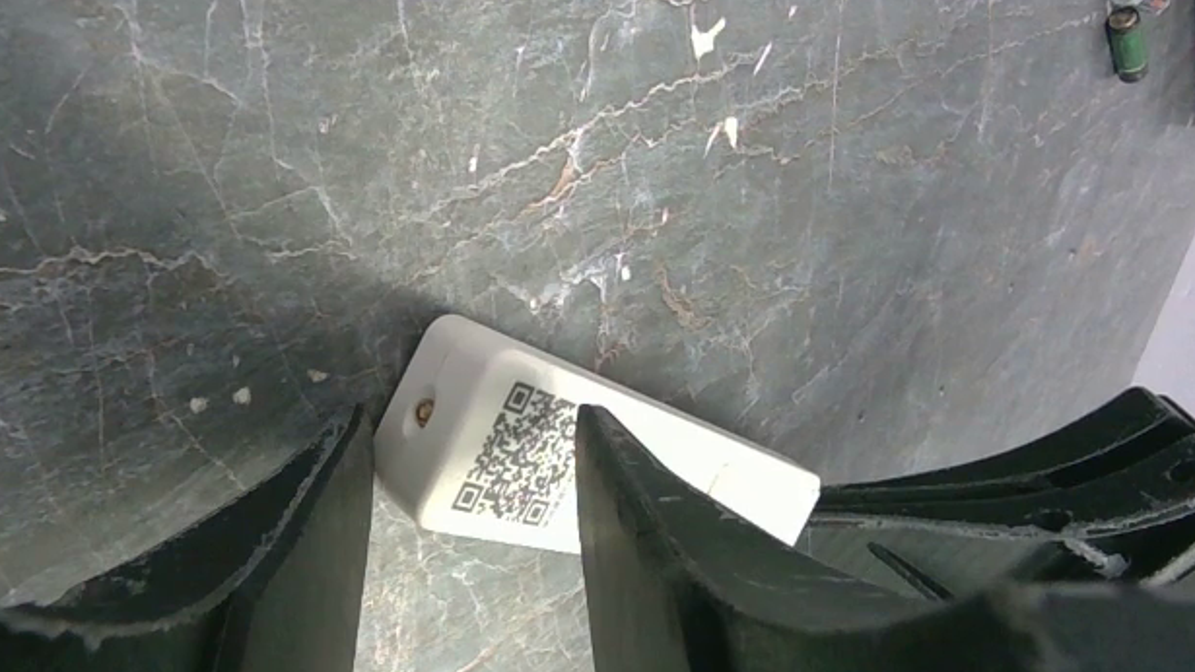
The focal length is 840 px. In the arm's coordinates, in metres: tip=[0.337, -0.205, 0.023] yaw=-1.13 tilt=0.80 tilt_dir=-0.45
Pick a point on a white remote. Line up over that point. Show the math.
White remote: pixel (473, 443)
Going straight down, the gripper lands at: (472, 423)
Gap right in the image: about -0.005 m
Gap up in the image: about 0.000 m
Image right, in the arm's axes = (cos(yaw), sin(yaw)) = (cos(-1.13), sin(-1.13)) = (0.427, -0.904)
Image up, in the arm's axes = (-sin(yaw), cos(yaw)) = (0.904, 0.427)
Move = gap right * image right + gap up * image up = -0.005 * (0.427, -0.904) + 0.000 * (0.904, 0.427) = (-0.002, 0.005) m
Goal = tip + move = (0.337, -0.205) + (-0.002, 0.005) = (0.335, -0.200) m
Distance to move = sqrt((-0.002)^2 + 0.005^2) = 0.005 m
Lined up before the move (within 0.02 m)? 0.005 < 0.02, so yes
